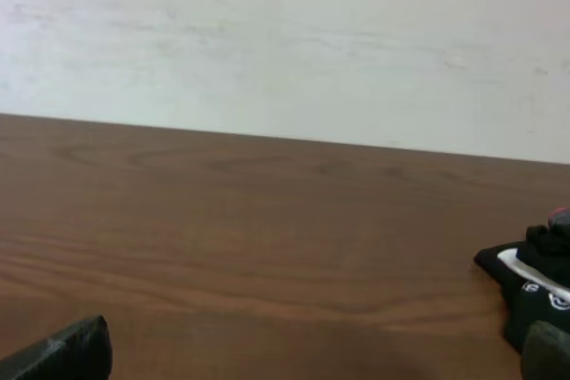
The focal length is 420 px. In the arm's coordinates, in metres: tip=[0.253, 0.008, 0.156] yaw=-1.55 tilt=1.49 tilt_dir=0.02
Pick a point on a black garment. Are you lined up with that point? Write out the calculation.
Black garment: pixel (529, 297)
Spot straight below the gripper: below the picture
Gap right in the picture ≈ 0.167 m
Gap up in the picture ≈ 0.179 m
Picture right, in the arm's axes = (cos(yaw), sin(yaw)) = (cos(-1.55), sin(-1.55)) = (0.021, -1.000)
Picture up, in the arm's axes = (-sin(yaw), cos(yaw)) = (1.000, 0.021)
Move = gap right × picture right + gap up × picture up = 0.167 × (0.021, -1.000) + 0.179 × (1.000, 0.021) = (0.183, -0.163) m
New position = tip + move = (0.253, 0.008) + (0.183, -0.163) = (0.436, -0.155) m
Length of the move = √(0.183² + (-0.163)²) = 0.245 m
Lined up (within 0.02 m)? 0.245 ≥ 0.02, so no
